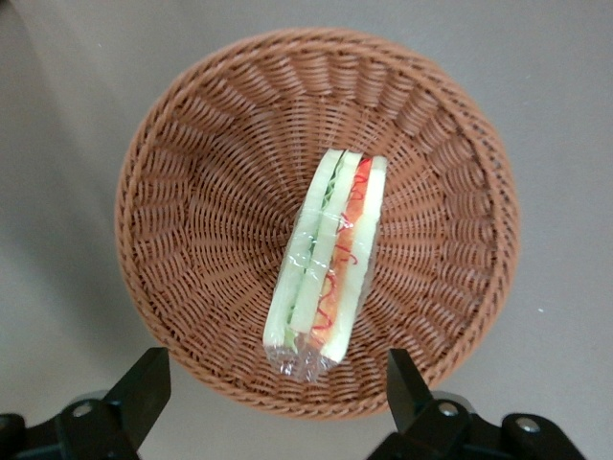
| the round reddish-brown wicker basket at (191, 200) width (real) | 291 mm |
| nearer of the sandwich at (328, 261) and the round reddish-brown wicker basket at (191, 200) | the sandwich |
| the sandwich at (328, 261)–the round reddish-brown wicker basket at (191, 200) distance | 149 mm |
